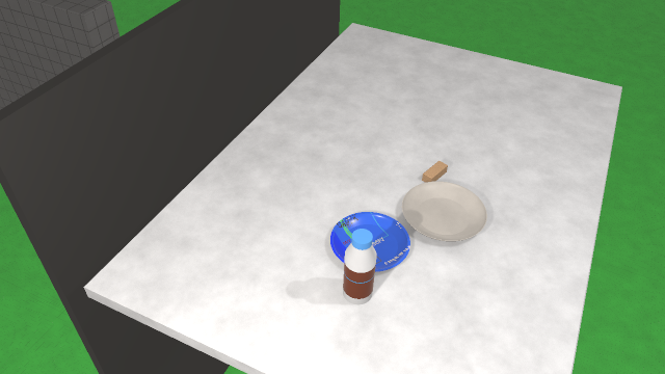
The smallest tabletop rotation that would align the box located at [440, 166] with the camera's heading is 41 deg.
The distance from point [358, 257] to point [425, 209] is 10.5 inches.
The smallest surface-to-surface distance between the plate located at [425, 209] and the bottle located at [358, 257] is 5.4 inches.
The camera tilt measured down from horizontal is 42 deg.
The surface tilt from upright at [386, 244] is 90 deg.
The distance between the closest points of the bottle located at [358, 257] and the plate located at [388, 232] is 0.4 inches.
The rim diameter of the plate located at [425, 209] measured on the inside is 5.9 inches.
